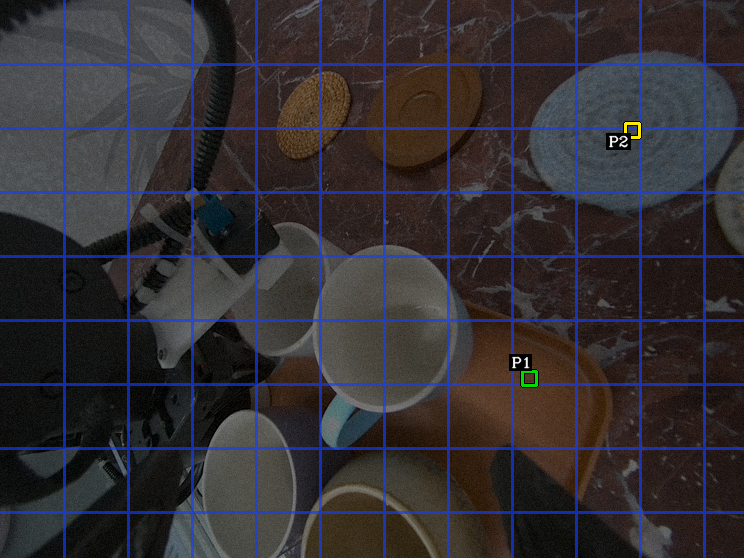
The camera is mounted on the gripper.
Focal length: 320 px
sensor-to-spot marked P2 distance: 22 centimeters
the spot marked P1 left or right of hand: Right
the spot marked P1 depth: 22 centimeters
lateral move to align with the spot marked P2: Right: 21 centimeters
